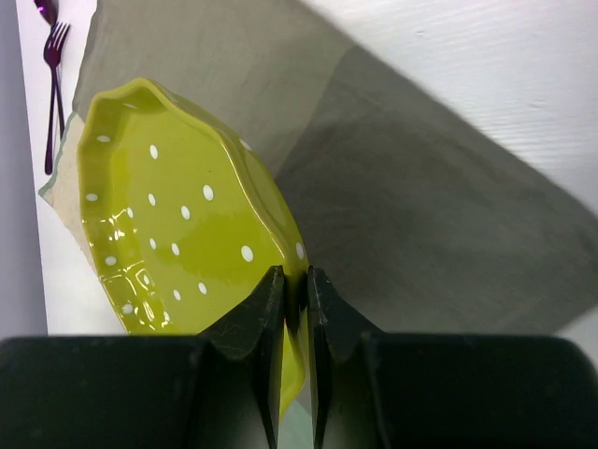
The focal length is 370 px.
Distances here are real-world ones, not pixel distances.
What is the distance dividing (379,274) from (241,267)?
0.126 m

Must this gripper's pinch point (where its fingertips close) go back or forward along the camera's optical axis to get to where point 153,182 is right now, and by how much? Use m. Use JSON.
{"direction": "forward", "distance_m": 0.052}

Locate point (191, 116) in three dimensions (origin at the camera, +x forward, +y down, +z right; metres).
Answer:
(0.143, -0.042, -0.041)

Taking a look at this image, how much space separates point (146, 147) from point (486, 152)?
0.640 feet

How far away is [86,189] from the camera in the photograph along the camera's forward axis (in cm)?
23.2

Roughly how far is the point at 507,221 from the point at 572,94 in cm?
7.4

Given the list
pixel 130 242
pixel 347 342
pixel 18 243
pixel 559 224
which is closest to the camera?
pixel 347 342

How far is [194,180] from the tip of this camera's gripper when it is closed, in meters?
0.068

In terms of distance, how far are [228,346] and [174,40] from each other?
14.54 inches

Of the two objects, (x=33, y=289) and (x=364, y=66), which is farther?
(x=33, y=289)

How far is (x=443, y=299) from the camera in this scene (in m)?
0.241

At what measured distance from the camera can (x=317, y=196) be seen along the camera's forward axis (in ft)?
0.940

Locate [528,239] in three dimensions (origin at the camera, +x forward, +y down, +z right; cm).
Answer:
(21.1, 1.0, 13.5)

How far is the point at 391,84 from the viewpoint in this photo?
0.804ft

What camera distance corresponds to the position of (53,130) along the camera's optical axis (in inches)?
20.91

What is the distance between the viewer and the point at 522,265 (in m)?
0.214

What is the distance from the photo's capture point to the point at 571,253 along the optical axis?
201mm

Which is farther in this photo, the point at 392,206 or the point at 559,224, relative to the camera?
the point at 392,206

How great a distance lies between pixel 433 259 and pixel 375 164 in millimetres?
76

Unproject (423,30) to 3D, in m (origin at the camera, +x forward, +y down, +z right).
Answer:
(0.232, -0.122, 0.081)

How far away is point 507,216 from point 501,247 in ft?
0.062

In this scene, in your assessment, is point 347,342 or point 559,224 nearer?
point 347,342

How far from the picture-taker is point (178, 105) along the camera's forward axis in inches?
5.85

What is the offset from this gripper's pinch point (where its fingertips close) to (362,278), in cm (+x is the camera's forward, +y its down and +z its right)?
(12.3, 2.0, 4.9)

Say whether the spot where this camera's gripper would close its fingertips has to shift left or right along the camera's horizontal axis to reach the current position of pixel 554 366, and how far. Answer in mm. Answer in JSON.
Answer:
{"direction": "right", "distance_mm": 22}

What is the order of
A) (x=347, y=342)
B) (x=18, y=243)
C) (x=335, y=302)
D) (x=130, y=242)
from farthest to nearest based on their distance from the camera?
(x=18, y=243) → (x=130, y=242) → (x=335, y=302) → (x=347, y=342)

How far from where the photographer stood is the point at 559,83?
197 millimetres
